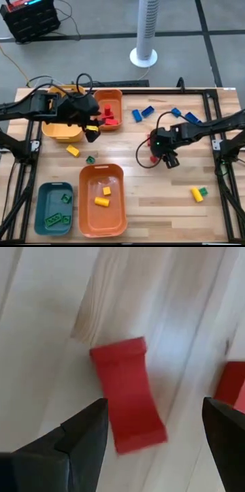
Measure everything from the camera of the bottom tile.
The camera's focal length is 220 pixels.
Prompt: Measure how far the red arch-shaped plastic block at (128, 395) is from the gripper's fingertips. (Unit: inches)
Response: 0.8 in

